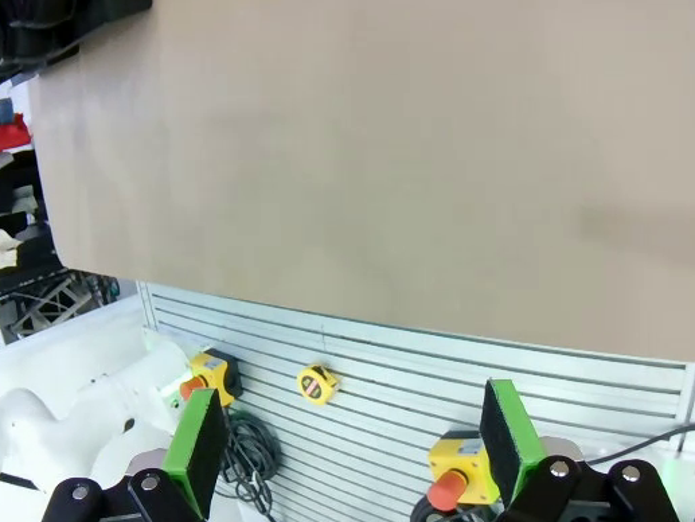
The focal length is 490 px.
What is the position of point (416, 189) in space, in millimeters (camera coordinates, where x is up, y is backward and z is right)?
(57, -384, 55)

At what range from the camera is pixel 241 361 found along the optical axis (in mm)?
844

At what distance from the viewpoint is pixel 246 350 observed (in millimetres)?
824

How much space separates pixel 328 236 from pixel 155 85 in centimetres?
30.7

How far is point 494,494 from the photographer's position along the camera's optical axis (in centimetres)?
52.6

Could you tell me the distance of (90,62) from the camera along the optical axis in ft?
2.056

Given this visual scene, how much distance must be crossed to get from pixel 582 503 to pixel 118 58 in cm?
69.4

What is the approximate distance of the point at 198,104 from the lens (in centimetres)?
50.7

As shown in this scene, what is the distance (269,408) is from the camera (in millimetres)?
837

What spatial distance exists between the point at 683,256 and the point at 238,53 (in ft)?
1.411

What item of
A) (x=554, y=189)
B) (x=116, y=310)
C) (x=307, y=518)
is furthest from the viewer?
(x=116, y=310)

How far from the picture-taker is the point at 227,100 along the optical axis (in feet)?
1.566

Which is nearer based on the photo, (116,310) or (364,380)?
(364,380)

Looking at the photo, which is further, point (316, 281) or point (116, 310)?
point (116, 310)

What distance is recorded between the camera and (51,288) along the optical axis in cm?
313.1

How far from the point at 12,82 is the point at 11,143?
0.995 meters

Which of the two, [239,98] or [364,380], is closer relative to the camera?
[239,98]

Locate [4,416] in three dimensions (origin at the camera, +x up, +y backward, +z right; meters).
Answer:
(-0.279, -0.689, -0.611)

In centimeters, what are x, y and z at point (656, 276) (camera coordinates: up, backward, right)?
(-1.1, -28.8, 21.2)

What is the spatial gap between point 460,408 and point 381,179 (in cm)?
33.6

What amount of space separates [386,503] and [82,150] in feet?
2.513

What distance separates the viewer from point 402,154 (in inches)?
14.97

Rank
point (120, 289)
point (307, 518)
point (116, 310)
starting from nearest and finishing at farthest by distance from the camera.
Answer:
point (307, 518), point (116, 310), point (120, 289)
